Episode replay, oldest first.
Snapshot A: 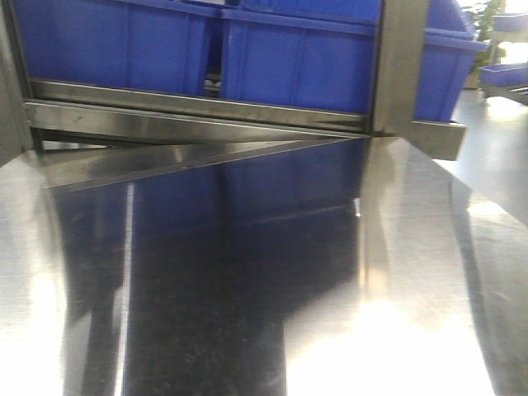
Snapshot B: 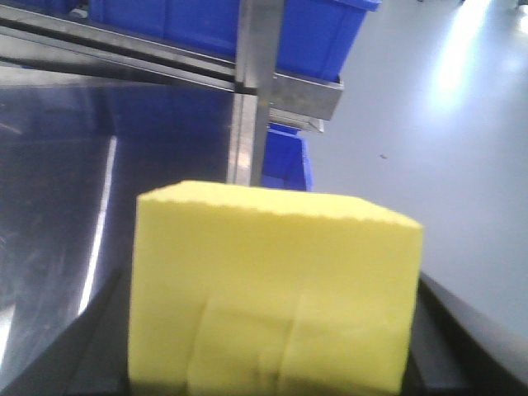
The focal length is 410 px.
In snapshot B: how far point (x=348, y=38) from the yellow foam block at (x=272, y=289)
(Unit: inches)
Around 27.6 inches, point to point.

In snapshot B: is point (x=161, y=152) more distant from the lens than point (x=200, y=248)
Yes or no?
Yes

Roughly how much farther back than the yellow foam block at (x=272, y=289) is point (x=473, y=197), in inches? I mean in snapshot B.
Point (x=473, y=197) is 88.1 inches farther back.

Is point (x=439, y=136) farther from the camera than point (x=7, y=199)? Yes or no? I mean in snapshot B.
Yes

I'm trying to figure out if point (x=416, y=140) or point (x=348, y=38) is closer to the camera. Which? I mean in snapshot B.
Closer: point (x=348, y=38)

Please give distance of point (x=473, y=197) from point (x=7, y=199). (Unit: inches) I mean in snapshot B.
93.6 inches

